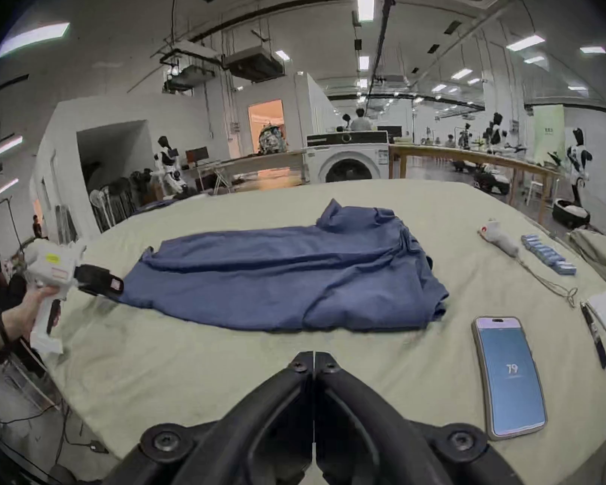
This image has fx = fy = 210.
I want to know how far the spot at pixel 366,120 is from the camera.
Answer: 478.0 centimeters
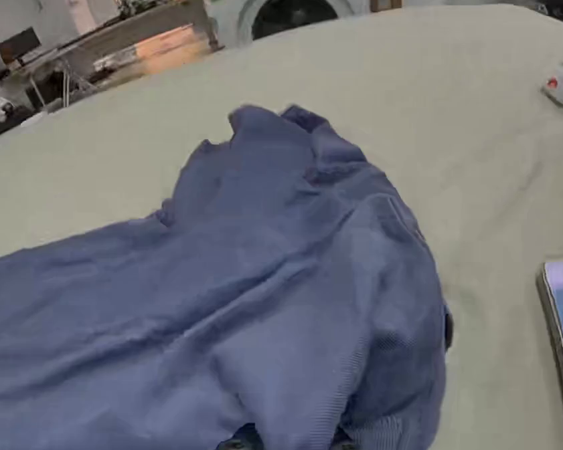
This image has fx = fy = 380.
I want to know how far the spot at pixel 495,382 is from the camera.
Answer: 15.9 centimeters
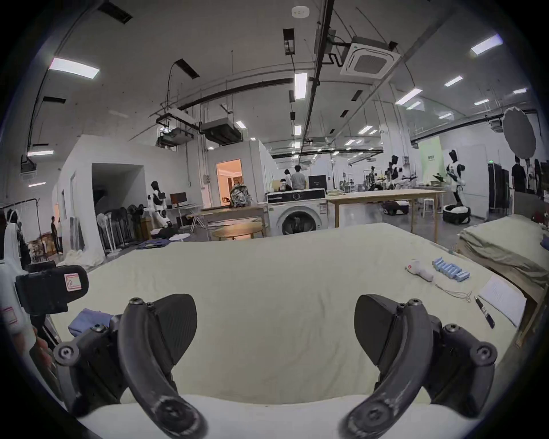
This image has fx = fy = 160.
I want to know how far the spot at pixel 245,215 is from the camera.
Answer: 177.6 centimeters
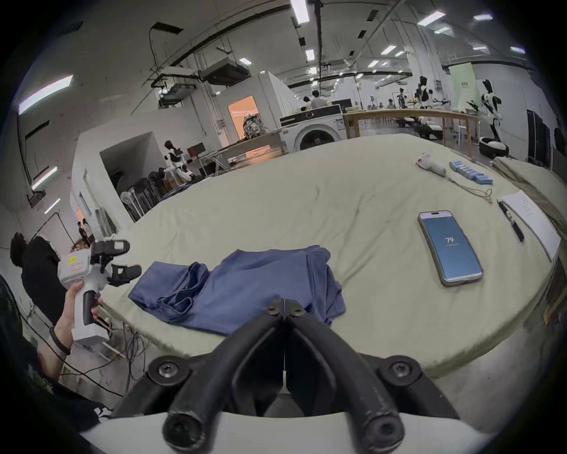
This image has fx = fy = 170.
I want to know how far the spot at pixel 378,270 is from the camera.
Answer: 20.2 centimeters
